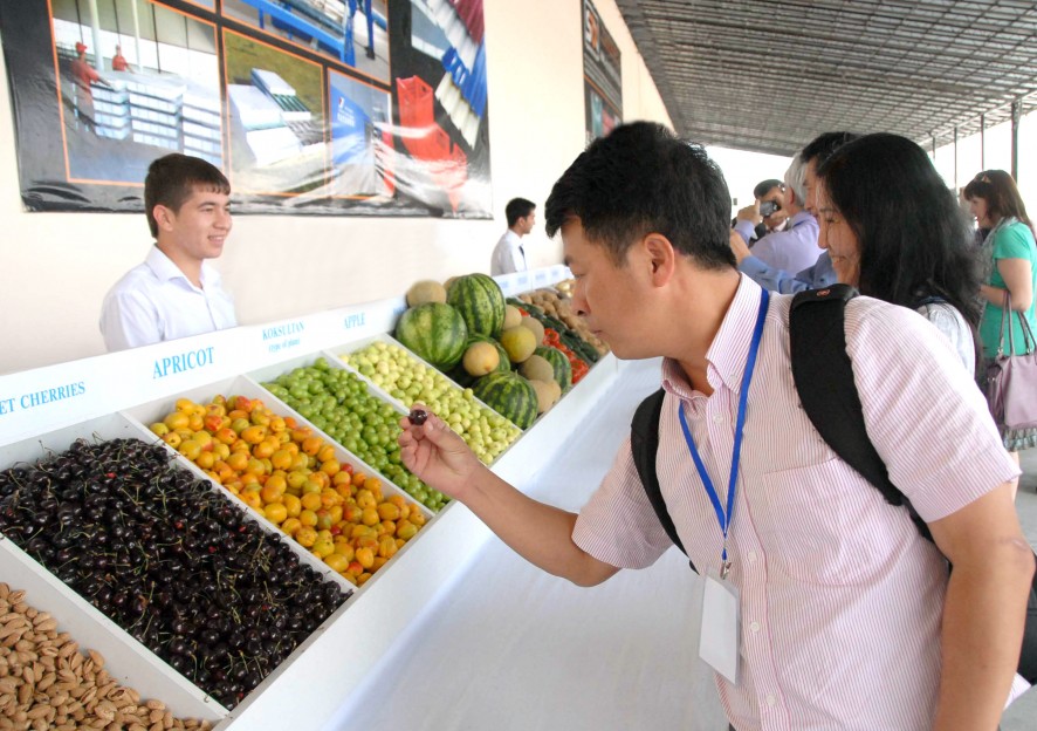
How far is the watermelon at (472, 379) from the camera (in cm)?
362.3
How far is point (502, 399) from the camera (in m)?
3.29
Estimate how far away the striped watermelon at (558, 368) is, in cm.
407.8
